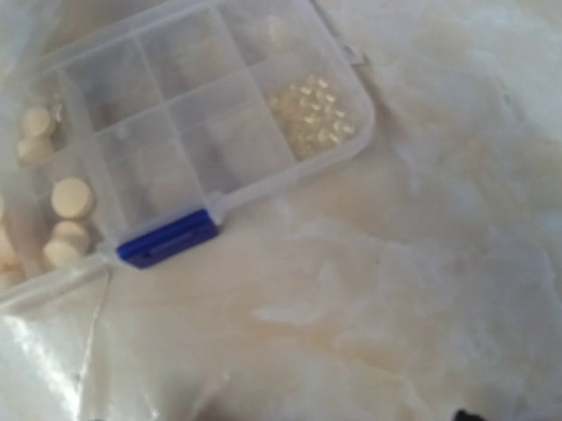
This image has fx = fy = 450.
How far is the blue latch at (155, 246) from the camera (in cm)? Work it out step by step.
Actual size ≈ 2.4 cm
Edges: (125, 260), (212, 221)
Apparent size = √((212 − 125)² + (260 − 221)²) = 95 px
Distance from the camera = focal length × actual size / apparent size = 450 × 2.4 / 95 = 11.4 cm
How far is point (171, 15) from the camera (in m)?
0.149
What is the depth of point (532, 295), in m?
0.125
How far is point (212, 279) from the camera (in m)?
0.126
